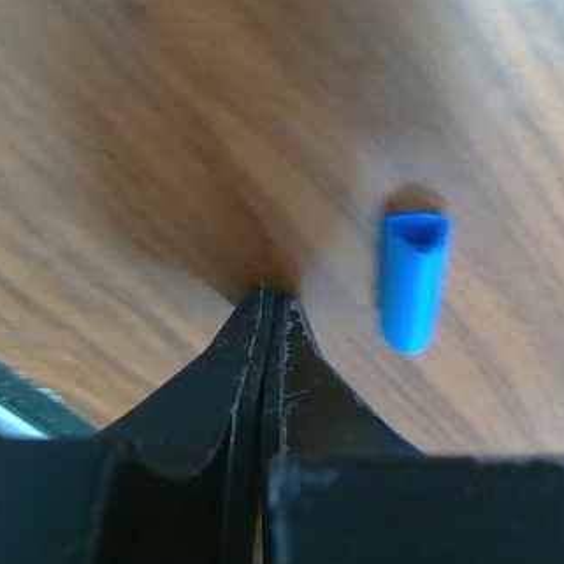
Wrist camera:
How wide is the blue cap where the fingers would close on it?
Answer:
1.3 centimeters.
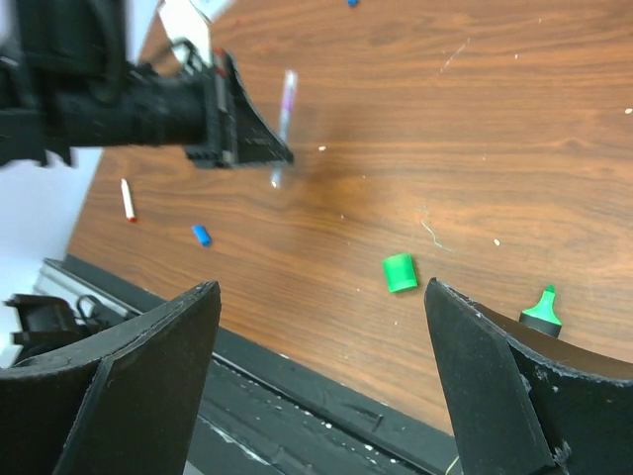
How wide is the small green plastic cap near (399, 266) where the fingers would close on it?
Answer:
2.5 centimeters.
